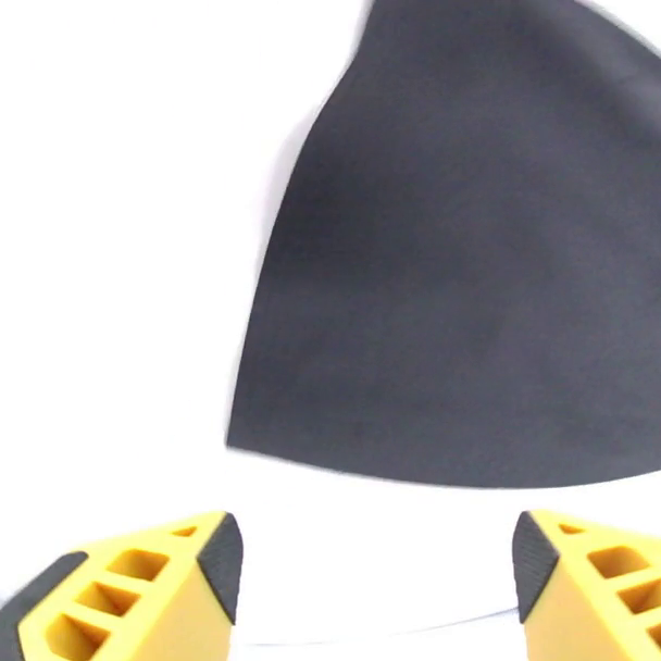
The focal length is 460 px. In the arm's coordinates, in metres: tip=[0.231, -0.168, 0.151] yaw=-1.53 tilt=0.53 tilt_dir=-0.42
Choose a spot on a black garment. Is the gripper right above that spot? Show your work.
Black garment: at (497, 301)
Where the gripper would land: (297, 410)
Error right in the picture ≈ 0.114 m
Error up in the picture ≈ 0.058 m
Picture right, in the arm's axes = (cos(yaw), sin(yaw)) = (cos(-1.53), sin(-1.53)) = (0.041, -0.999)
Picture up, in the arm's axes = (-sin(yaw), cos(yaw)) = (0.999, 0.041)
Move = error right × picture right + error up × picture up = 0.114 × (0.041, -0.999) + 0.058 × (0.999, 0.041) = (0.063, -0.112) m
New position = tip + move = (0.231, -0.168) + (0.063, -0.112) = (0.294, -0.280) m
Length of the move = √(0.063² + (-0.112)²) = 0.129 m
Lined up (within 0.02 m)? 0.129 ≥ 0.02, so no
